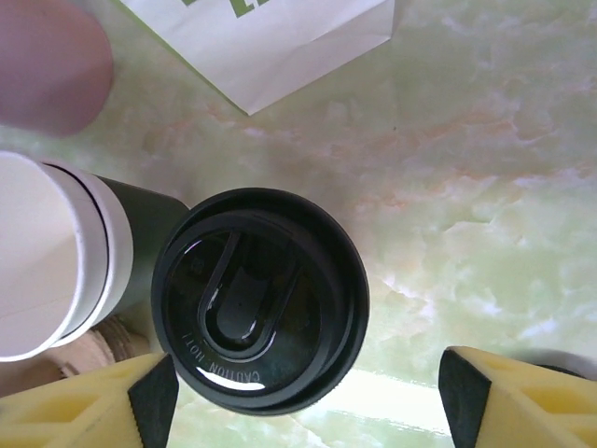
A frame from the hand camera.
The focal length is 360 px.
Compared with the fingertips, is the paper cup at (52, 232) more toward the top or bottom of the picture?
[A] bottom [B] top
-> B
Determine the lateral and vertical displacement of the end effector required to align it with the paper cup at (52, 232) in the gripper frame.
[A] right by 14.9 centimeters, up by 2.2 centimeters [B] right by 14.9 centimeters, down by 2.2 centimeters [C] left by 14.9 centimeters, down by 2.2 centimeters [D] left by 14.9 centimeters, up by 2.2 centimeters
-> C
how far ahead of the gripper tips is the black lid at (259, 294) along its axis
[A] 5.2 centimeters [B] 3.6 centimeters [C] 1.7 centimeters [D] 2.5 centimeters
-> B
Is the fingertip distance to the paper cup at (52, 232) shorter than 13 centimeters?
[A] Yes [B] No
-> B
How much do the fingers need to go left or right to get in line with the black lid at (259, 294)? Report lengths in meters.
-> left by 0.016 meters
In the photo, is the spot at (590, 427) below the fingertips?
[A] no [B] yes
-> B
